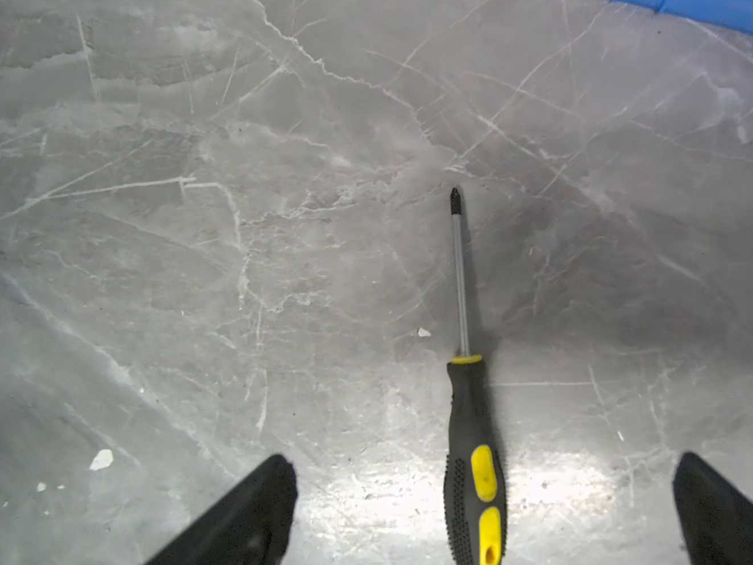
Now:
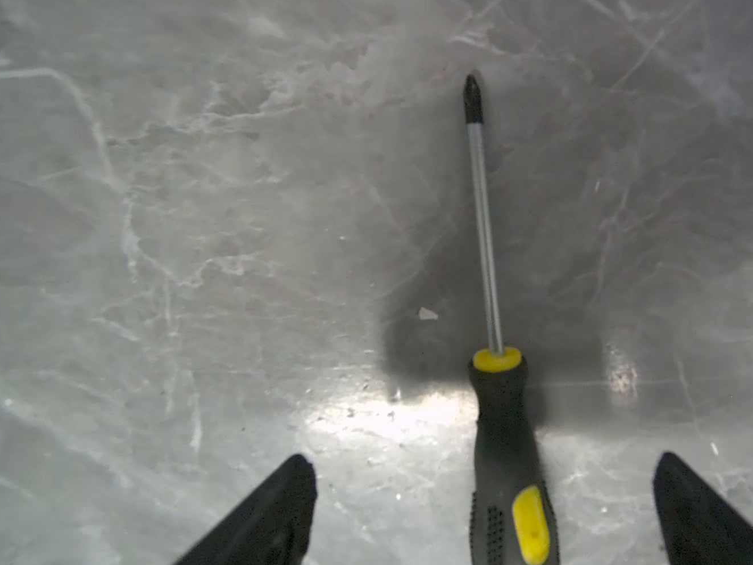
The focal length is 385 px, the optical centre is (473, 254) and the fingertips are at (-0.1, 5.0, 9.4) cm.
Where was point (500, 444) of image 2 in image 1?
[465, 414]
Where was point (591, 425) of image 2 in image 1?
[532, 415]
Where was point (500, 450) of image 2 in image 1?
[465, 417]
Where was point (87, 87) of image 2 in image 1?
[236, 192]
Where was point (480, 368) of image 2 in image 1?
[454, 362]
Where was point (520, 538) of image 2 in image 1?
[475, 480]
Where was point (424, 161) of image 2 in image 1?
[426, 236]
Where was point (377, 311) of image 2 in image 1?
[391, 330]
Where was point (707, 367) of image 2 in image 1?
[609, 373]
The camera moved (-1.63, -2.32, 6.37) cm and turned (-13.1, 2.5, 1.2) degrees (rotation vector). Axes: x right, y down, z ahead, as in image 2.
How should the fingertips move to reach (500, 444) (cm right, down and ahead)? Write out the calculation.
In image 1: (465, 414)
Lens distortion: small
Without the rotation = (465, 414) rotated by (13.1, -2.5, -1.2) degrees = (451, 319)
Shift in y = 319 − 444 = -125 px
Pixels from centre = 319 − 254 = 65 px
Depth = (focal length × move down − pixels from centre × move ahead) ÷ shift = (385 × (-2.32) − 65 × 6.37) ÷ (-125) = (-893.2 − 414.05) ÷ (-125) = -1307.25 ÷ (-125) = 10.5 cm
Right of the camera ≈ 0.7 cm
Down from the camera ≈ 4.9 cm
Offset = (right, down, depth) − fingertips = (0.7, 4.9, 10.5) − (-0.1, 5.0, 9.4) = (0.8, -0.1, 1.1) cm
Between the fingers? maybe
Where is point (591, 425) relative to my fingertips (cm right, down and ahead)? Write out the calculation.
In image 1: (532, 415)
Lens distortion: small
Without the rotation = (532, 415) rotated by (13.1, -2.5, -1.2) degrees = (514, 317)
Shift in y = 317 − 425 = -108 px
Pixels from centre = 317 − 254 = 63 px
Depth = (focal length × move down − pixels from centre × move ahead) ÷ shift = (385 × (-2.32) − 63 × 6.37) ÷ (-108) = (-893.2 − 401.31) ÷ (-108) = -1294.51 ÷ (-108) = 12.0 cm
Right of the camera ≈ 3.6 cm
Down from the camera ≈ 5.0 cm
Offset = (right, down, depth) − fingertips = (3.6, 5.0, 12.0) − (-0.1, 5.0, 9.4) = (3.7, 0.0, 2.6) cm
Between the fingers? no
